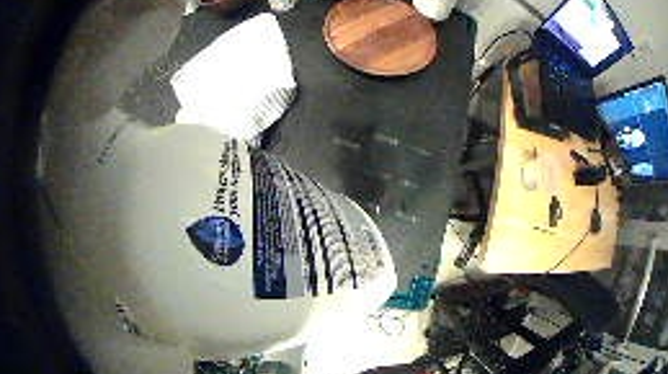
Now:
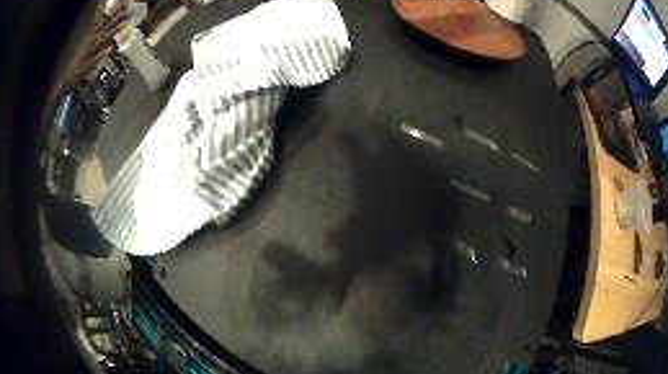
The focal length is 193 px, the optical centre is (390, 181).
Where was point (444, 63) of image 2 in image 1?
[366, 79]
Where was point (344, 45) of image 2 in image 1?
[291, 84]
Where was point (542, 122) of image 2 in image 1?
[444, 115]
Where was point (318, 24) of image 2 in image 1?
[271, 56]
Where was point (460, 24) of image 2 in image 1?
[380, 42]
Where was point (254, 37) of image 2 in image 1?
[224, 73]
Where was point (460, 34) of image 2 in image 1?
[379, 54]
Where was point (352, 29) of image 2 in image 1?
[293, 52]
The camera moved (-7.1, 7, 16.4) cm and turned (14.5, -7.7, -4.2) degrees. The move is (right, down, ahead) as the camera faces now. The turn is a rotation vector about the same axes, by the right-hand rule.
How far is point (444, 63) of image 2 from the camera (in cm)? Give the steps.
Match in image 1: (366, 79)
Lens distortion: too large to triangulate
Estimated depth ≈ 27.4 cm
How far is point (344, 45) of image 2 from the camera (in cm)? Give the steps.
Match in image 1: (291, 84)
Lens distortion: too large to triangulate
Estimated depth ≈ 21.5 cm
